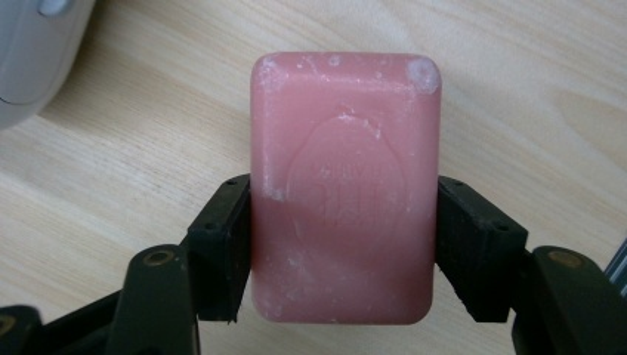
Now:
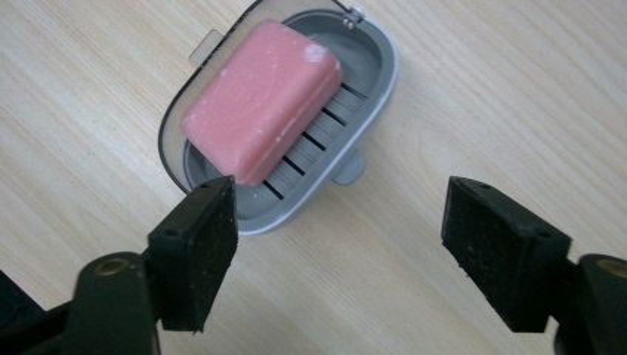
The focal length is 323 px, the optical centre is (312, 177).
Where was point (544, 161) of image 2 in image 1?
out of view
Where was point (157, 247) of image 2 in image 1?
on the gripper
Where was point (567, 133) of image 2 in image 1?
out of view
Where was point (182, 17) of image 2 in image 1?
out of view
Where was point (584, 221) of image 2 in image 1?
out of view
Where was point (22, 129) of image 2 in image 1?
out of view
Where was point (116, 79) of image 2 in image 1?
out of view
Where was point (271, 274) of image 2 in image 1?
[93, 200]
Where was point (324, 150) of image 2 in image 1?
out of view
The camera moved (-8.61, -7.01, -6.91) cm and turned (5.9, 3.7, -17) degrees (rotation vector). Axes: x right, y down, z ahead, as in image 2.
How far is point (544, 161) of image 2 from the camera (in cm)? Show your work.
Same point in image 1: out of view, so can't triangulate
Estimated depth ≈ 21.0 cm
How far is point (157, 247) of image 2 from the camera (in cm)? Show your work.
Same point in image 1: it moves with the camera, so can't triangulate
Estimated depth ≈ 6.5 cm
